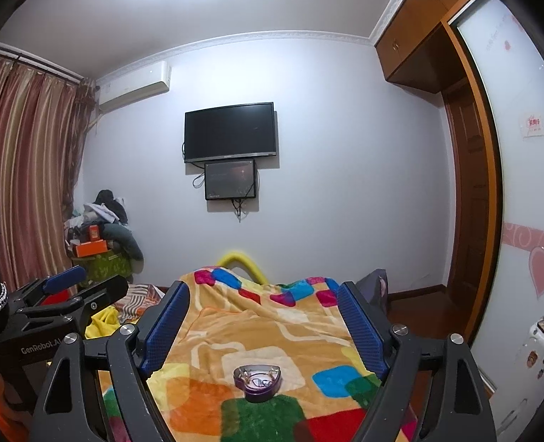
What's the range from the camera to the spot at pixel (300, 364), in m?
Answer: 0.439
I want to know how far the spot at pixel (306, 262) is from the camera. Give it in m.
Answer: 1.747
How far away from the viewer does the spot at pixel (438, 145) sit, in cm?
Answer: 159.4
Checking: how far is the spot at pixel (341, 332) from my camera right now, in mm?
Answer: 675
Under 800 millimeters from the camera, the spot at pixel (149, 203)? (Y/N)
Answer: N
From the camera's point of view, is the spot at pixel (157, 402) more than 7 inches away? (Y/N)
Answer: Y
